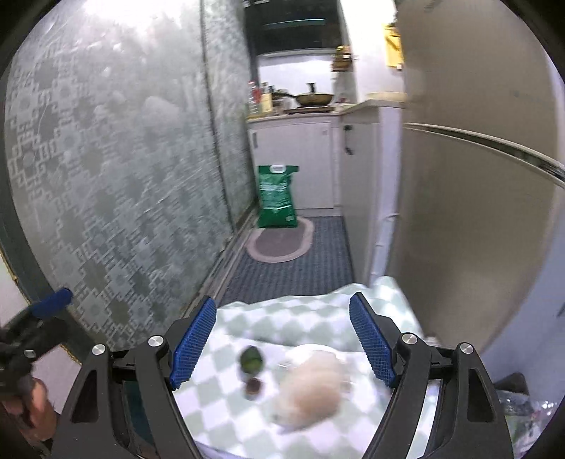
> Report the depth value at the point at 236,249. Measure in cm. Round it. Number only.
116
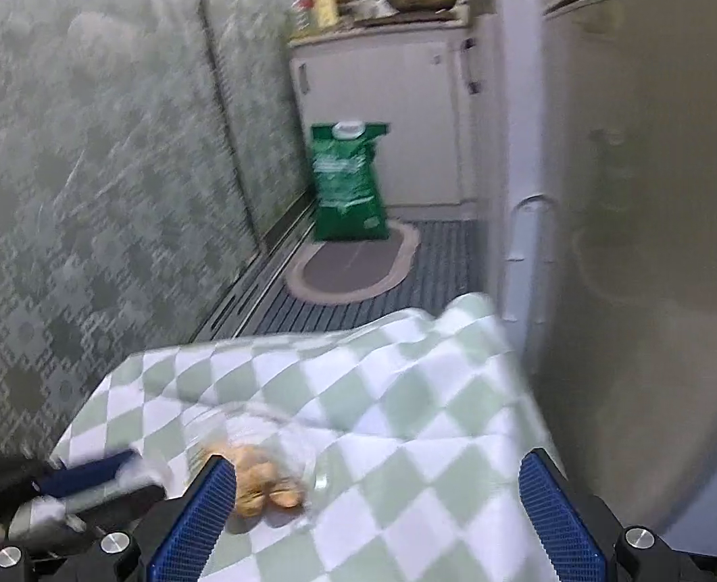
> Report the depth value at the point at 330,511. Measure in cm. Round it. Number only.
17
